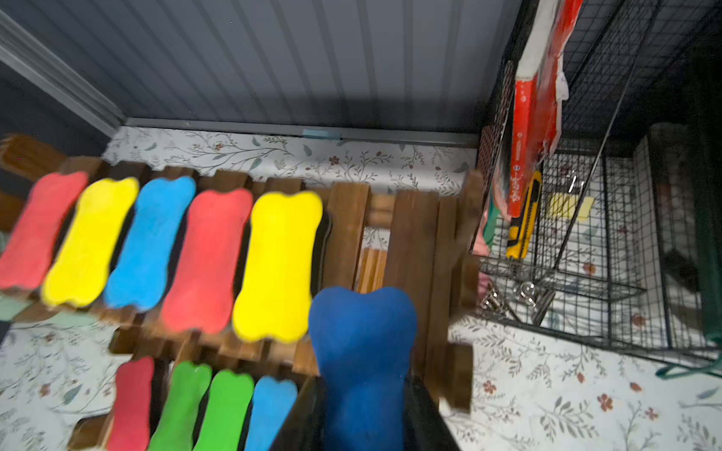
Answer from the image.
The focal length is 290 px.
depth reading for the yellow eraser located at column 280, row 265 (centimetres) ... 14.3
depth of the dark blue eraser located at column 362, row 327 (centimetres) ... 9.3
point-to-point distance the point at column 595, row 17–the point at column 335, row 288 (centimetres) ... 40.9
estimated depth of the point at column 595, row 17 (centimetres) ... 30.8
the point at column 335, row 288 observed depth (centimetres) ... 10.0
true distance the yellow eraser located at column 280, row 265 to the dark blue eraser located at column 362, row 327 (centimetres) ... 6.5
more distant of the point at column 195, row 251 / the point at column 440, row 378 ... point at column 195, row 251
